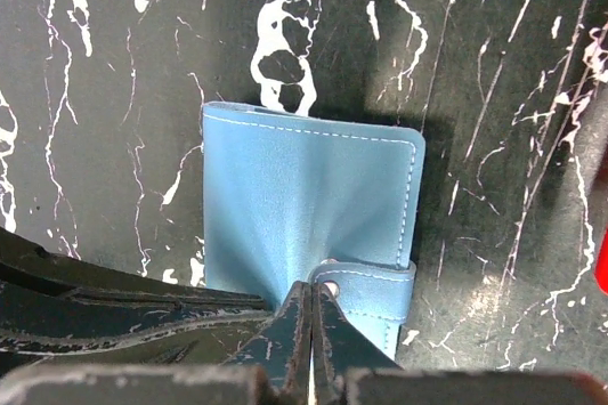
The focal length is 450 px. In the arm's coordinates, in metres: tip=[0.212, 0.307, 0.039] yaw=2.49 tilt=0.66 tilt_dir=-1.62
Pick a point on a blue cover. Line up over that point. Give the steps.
Blue cover: pixel (311, 199)
Going straight down, the gripper lands at: (344, 265)
Offset right in the picture ≈ -0.004 m
Offset up in the picture ≈ 0.031 m
Picture right, in the arm's axes = (cos(yaw), sin(yaw)) = (cos(2.49), sin(2.49)) = (-0.795, 0.606)
Picture up, in the arm's axes = (-sin(yaw), cos(yaw)) = (-0.606, -0.795)
Move = offset right * picture right + offset up * picture up = -0.004 * (-0.795, 0.606) + 0.031 * (-0.606, -0.795) = (-0.016, -0.027) m
New position = tip + move = (0.212, 0.307) + (-0.016, -0.027) = (0.196, 0.280) m
Distance to move = sqrt((-0.016)^2 + (-0.027)^2) = 0.031 m
Lined up already (within 0.02 m)? 0.031 >= 0.02, so no
